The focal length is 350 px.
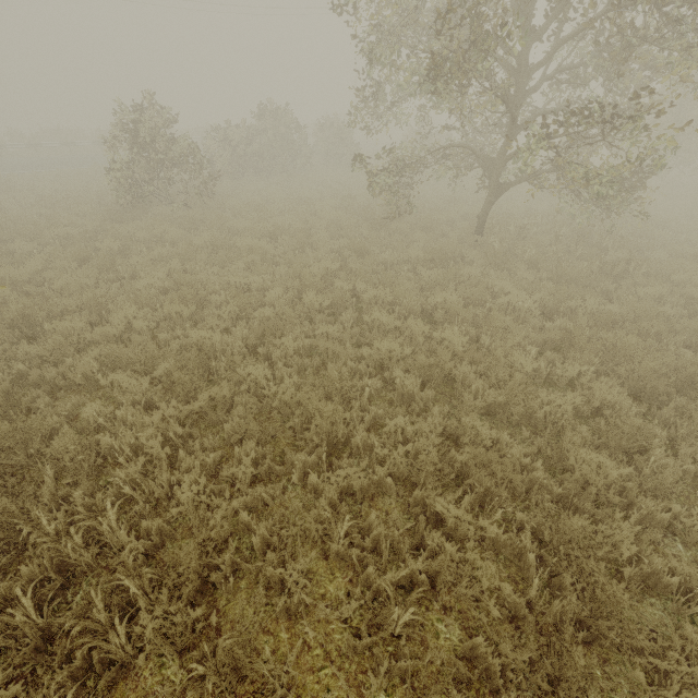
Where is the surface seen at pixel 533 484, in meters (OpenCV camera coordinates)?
(2.16, 1.59, 4.09)

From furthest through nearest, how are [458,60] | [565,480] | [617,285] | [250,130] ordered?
[250,130] → [617,285] → [458,60] → [565,480]

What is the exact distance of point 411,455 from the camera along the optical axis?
4289 mm

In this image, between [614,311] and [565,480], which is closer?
[565,480]

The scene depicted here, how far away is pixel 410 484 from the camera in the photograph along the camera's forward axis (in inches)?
166

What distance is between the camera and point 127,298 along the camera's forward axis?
23.7ft

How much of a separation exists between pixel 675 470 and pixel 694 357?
2.82 m

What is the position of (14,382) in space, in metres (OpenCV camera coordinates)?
(-5.29, 0.53, 5.53)

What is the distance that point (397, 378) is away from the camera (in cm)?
516

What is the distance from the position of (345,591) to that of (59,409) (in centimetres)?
451

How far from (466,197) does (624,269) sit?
871cm

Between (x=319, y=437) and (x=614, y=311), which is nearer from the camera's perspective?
(x=319, y=437)

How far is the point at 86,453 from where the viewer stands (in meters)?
4.08

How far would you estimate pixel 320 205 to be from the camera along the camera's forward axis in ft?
43.9

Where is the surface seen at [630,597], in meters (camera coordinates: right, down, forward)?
(2.43, 2.14, 3.01)

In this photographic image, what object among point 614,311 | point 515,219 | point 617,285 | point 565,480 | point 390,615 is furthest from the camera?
point 515,219

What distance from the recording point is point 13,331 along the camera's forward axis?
6414mm

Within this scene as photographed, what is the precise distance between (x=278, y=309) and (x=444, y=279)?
3930 mm

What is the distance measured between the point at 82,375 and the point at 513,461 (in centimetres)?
627

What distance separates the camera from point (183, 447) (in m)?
4.63

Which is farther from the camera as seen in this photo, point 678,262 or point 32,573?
point 678,262

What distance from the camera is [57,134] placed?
27.0 m
